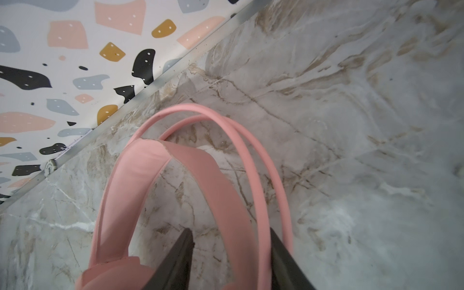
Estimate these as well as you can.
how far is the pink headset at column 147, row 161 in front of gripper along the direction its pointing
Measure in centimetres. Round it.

approx. 6 centimetres

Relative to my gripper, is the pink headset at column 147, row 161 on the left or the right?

left

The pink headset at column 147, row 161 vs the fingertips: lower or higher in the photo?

higher

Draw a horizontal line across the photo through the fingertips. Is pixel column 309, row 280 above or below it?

below

